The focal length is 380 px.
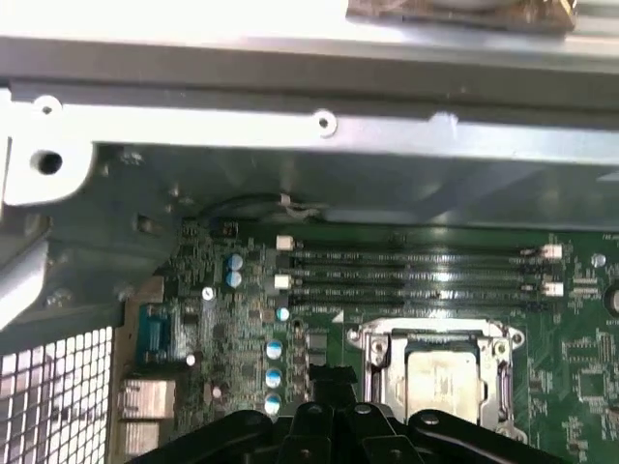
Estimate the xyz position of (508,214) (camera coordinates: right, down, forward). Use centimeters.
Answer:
(9.8, -1.1, 18.8)

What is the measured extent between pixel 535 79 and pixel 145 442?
0.206 meters

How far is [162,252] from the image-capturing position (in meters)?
0.161

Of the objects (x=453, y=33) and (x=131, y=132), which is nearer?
(x=131, y=132)

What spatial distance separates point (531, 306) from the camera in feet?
0.722

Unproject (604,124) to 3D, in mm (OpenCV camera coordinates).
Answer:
(58, -22, 75)

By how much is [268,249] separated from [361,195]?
0.075m

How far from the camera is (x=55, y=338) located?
13.1 cm

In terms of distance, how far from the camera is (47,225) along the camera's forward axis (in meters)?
0.083

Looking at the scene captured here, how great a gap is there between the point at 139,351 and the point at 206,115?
0.168 m

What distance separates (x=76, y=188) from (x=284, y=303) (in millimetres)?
147

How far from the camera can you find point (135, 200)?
0.124m

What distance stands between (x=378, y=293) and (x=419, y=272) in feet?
0.088

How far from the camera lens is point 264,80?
71 mm

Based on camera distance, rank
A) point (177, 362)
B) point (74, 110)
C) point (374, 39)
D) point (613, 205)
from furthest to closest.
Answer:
point (374, 39) → point (177, 362) → point (613, 205) → point (74, 110)

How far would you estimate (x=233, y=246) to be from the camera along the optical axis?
0.722 ft

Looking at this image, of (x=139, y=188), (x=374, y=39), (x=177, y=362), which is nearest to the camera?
(x=139, y=188)

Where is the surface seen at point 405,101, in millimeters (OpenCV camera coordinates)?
(19, -26, 73)

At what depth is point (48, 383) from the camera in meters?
0.128

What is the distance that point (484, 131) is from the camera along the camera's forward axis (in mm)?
74

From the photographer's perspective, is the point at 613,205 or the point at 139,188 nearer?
the point at 139,188

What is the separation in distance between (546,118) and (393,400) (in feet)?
0.576

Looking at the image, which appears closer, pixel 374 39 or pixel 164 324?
pixel 164 324
